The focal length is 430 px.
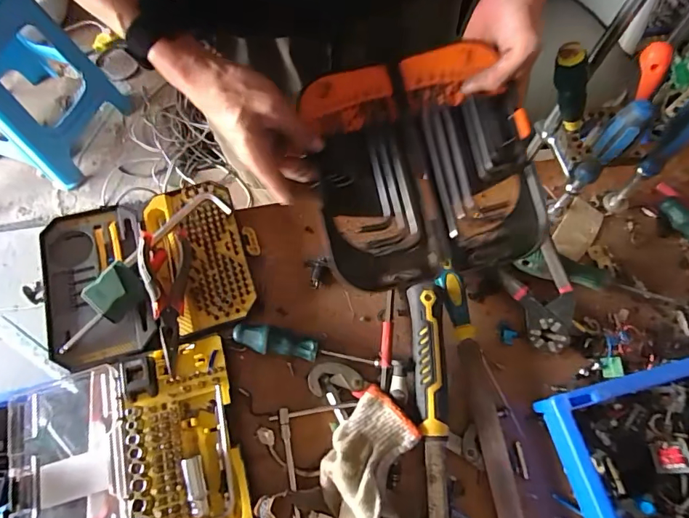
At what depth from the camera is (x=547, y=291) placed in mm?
495

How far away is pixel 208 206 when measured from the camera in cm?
53.1

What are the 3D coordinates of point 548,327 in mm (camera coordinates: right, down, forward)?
(227, 76, 482)

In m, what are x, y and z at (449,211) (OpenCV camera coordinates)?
(0.098, -0.044, 0.404)

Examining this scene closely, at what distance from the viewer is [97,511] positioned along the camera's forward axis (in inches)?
16.54

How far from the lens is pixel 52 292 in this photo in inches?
18.69

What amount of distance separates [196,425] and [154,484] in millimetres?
60

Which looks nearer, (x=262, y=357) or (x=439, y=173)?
(x=439, y=173)

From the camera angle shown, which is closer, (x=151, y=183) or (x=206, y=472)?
(x=206, y=472)

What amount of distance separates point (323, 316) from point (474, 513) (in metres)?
0.249

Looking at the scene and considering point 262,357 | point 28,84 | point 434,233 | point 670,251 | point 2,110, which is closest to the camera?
point 434,233

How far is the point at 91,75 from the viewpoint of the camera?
133.6cm

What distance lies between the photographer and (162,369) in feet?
1.450

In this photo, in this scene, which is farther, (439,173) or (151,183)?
(151,183)

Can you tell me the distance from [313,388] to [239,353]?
9.2 cm

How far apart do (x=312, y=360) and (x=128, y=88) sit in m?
1.483

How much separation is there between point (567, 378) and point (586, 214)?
21.9 cm

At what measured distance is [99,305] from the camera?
0.447 meters

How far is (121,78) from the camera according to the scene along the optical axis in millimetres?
1538

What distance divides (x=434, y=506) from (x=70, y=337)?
40.7 centimetres

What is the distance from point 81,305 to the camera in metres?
0.476

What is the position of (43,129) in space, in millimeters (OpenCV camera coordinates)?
(-850, -364, 1224)

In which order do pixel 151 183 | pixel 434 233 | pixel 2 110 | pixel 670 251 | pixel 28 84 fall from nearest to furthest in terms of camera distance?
pixel 434 233 < pixel 670 251 < pixel 2 110 < pixel 151 183 < pixel 28 84
